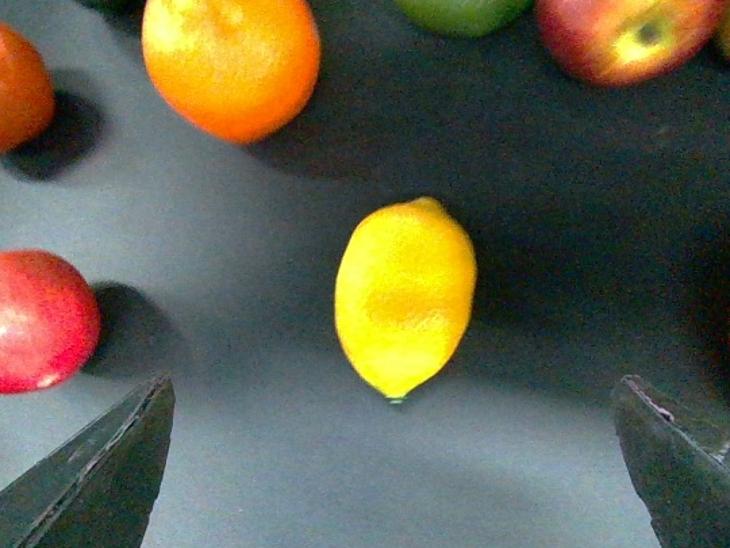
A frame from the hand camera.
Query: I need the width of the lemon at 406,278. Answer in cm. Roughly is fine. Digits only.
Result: 6
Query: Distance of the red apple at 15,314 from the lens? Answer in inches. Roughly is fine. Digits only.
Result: 11
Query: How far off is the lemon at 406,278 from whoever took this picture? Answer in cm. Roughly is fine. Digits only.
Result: 23
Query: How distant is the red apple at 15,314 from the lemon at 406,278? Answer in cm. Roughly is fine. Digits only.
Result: 20
